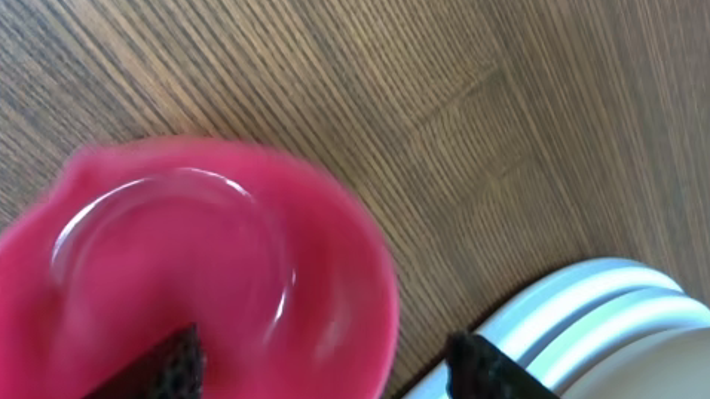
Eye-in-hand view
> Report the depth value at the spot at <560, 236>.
20.4 cm
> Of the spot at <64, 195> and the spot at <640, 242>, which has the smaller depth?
the spot at <64, 195>
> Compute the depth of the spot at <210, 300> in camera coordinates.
13.6 cm
